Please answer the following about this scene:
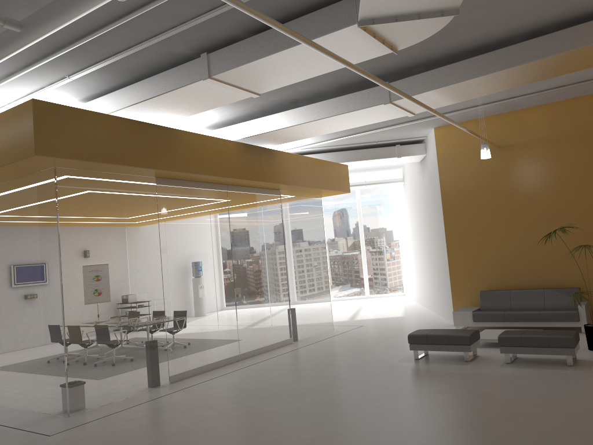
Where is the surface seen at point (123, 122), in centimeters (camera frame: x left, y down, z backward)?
(245, -141, -726)

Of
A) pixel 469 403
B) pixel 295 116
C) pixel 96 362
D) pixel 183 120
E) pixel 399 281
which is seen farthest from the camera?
pixel 399 281

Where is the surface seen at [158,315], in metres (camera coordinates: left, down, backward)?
(2.15, 1.45, -8.04)

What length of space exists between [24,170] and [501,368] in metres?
7.12

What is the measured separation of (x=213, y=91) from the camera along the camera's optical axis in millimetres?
6893

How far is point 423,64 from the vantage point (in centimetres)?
764

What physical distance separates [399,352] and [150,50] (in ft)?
20.6

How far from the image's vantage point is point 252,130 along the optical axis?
30.3 feet

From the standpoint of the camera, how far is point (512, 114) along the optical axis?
10911 mm

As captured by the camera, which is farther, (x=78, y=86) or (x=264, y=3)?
(x=78, y=86)

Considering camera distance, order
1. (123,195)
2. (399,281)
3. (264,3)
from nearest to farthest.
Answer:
(264,3) → (123,195) → (399,281)

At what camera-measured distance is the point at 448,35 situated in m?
6.66

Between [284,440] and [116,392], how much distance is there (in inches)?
127

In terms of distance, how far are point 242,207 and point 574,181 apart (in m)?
6.62

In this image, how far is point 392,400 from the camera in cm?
615

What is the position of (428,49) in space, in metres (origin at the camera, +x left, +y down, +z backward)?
(-1.83, -2.39, -7.10)

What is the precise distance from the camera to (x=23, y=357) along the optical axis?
724 centimetres

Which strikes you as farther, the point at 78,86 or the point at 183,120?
the point at 183,120

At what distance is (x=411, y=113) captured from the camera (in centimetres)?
847

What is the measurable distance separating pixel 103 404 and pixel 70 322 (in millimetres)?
1263

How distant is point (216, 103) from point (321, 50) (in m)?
2.82

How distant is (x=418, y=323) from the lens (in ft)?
40.2

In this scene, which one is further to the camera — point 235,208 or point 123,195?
point 235,208
